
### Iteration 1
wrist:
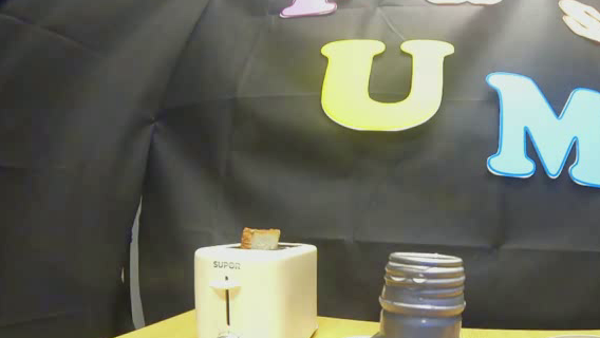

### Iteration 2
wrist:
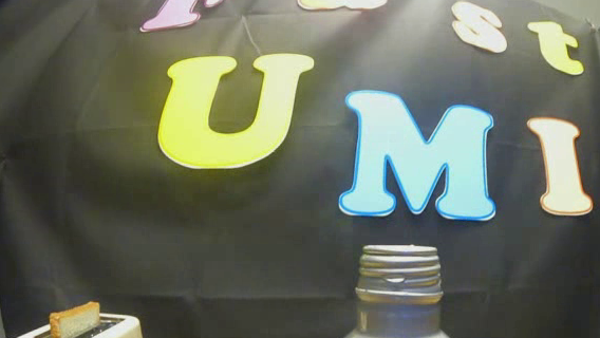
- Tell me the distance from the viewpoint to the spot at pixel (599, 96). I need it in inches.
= 30.4
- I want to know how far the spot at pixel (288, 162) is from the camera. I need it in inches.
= 25.9
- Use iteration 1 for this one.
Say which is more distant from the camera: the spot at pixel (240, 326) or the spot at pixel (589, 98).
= spot at pixel (589, 98)
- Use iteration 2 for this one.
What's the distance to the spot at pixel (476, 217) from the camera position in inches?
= 24.4
